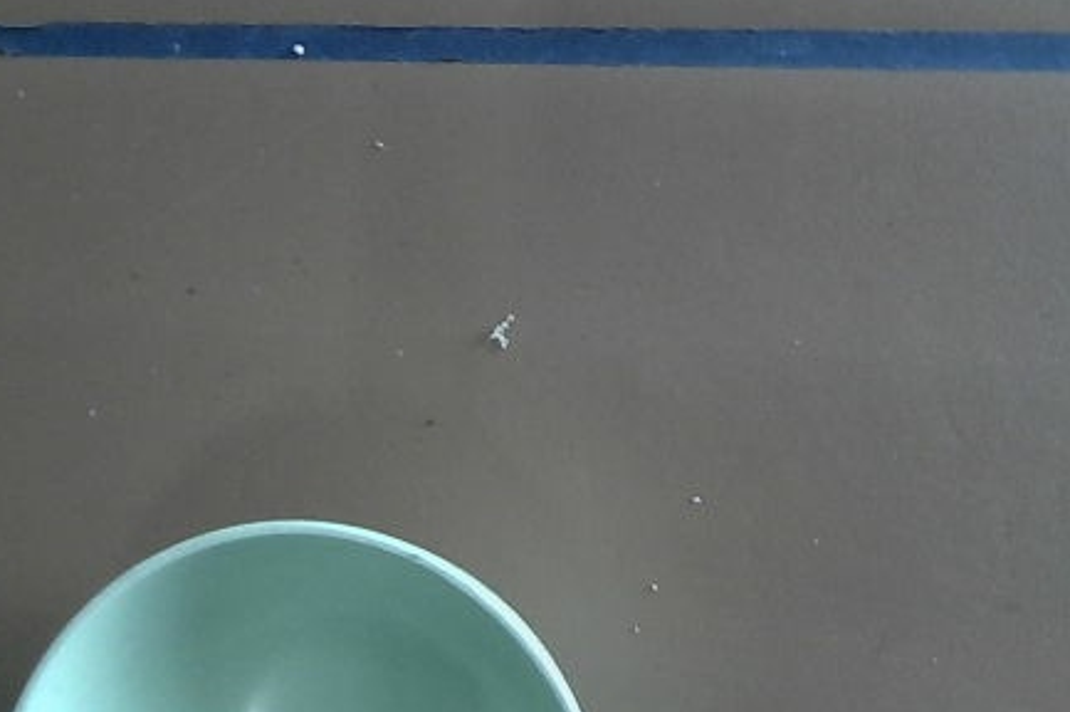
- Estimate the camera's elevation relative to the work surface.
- ~11.5 inches
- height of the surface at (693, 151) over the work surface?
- ~0.0 inches
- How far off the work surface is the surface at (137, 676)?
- ~1.5 inches
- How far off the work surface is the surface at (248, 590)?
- ~1.3 inches
